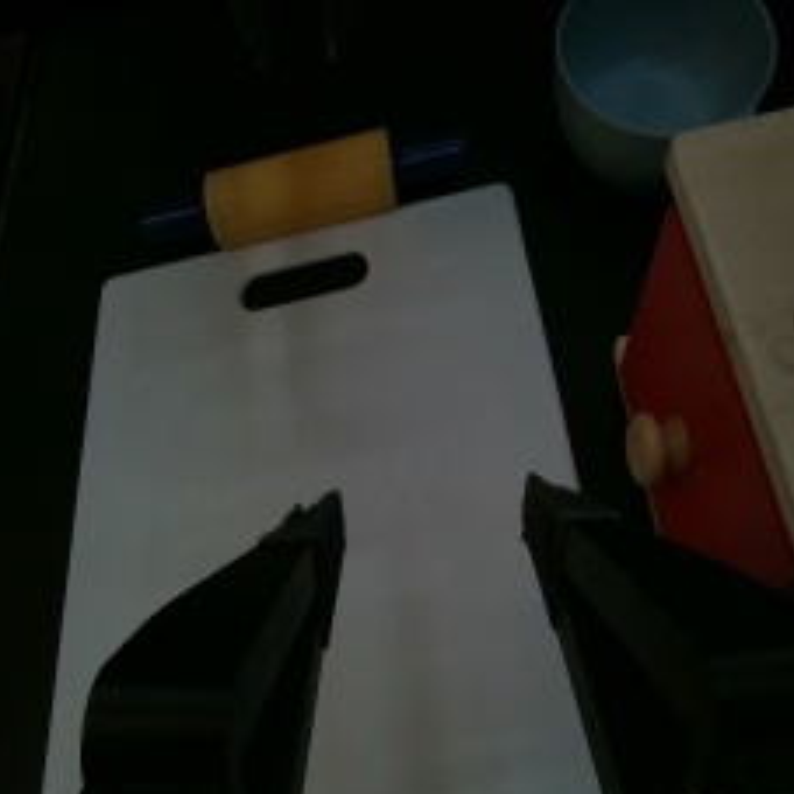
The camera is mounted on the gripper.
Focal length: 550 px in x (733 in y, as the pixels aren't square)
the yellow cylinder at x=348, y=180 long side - 10.9 cm.
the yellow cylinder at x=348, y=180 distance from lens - 31.7 cm.
